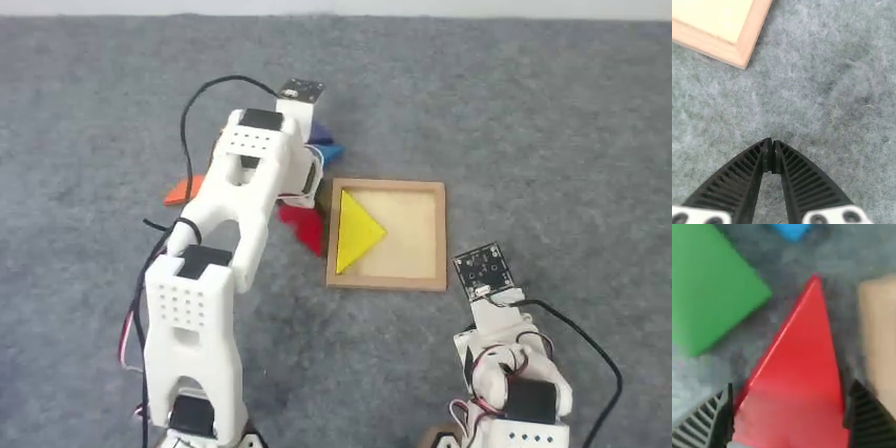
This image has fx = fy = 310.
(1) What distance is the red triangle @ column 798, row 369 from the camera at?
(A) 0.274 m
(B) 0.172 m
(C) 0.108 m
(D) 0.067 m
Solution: C
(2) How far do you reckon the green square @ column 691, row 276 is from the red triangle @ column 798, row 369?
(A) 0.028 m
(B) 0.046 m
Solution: B
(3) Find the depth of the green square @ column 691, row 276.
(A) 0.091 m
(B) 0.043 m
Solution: A
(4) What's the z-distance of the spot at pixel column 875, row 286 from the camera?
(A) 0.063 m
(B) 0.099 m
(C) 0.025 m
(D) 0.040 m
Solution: B
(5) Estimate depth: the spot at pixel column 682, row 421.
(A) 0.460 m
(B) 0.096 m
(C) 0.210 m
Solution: B
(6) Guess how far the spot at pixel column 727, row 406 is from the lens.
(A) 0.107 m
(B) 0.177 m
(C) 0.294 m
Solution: A
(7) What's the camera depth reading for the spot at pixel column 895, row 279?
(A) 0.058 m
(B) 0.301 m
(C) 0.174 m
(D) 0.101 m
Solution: D
